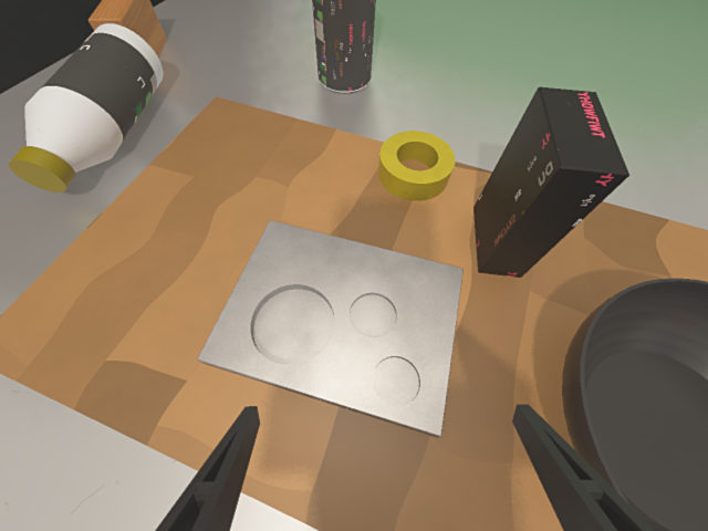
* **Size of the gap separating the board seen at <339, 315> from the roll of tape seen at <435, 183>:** 55 mm
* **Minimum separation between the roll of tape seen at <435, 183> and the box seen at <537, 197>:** 27 mm
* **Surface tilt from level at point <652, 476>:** 0 deg
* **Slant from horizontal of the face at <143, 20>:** 90 deg
